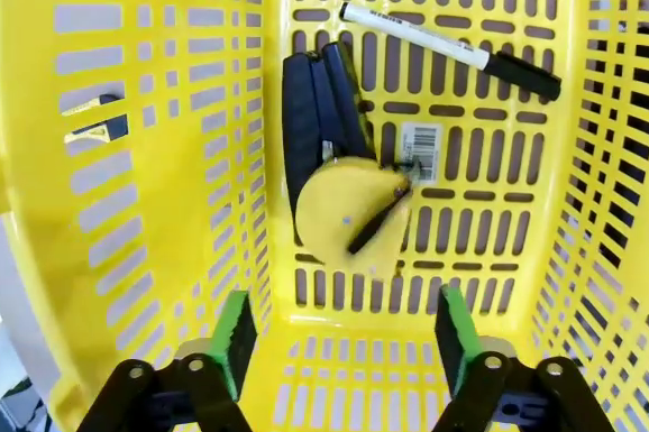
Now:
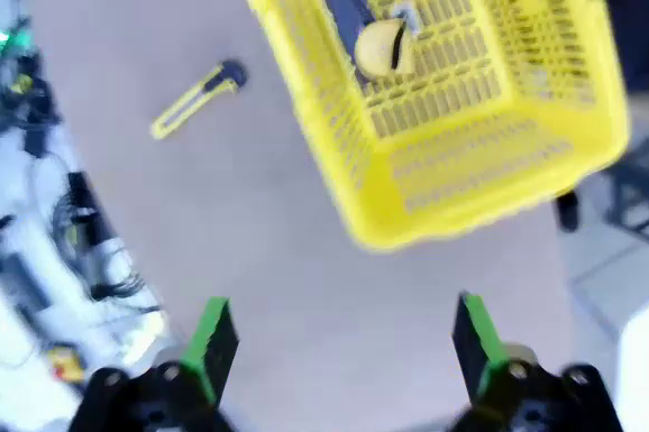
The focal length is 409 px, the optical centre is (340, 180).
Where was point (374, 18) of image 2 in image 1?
[361, 142]
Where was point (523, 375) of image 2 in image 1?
on the gripper
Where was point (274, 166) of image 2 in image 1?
hidden
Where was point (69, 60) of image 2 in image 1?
out of view
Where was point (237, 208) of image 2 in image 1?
hidden
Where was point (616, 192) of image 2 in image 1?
hidden
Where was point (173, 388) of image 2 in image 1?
on the gripper
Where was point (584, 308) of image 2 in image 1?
hidden
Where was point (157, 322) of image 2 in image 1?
hidden
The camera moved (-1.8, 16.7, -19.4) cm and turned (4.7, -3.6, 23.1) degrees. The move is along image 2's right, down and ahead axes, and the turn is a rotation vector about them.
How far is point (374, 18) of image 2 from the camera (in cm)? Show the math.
In image 1: (361, 142)
Lens distortion: too large to triangulate
Estimated depth ≈ 42.5 cm
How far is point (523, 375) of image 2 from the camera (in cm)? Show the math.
In image 1: it moves with the camera, so can't triangulate
Estimated depth ≈ 8.8 cm
